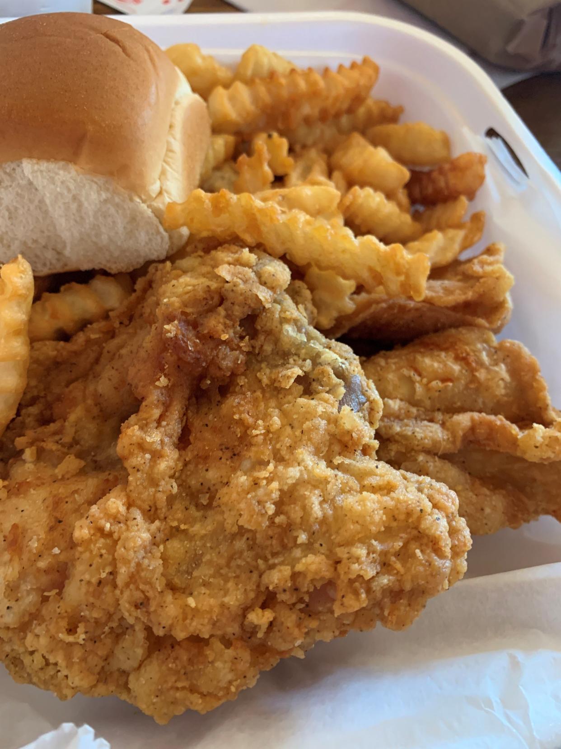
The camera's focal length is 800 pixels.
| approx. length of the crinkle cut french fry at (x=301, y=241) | 7 cm |
